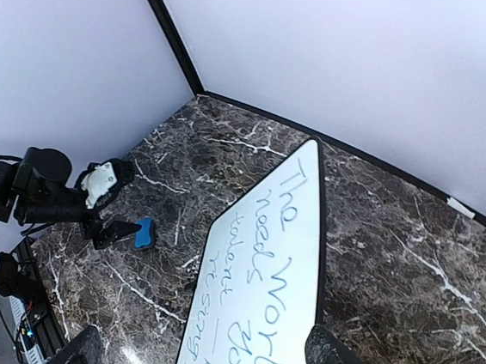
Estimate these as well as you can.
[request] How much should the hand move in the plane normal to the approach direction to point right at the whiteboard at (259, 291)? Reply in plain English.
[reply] Go 6.0 cm to the right and 13.8 cm down.
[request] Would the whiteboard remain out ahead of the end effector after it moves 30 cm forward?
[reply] No.
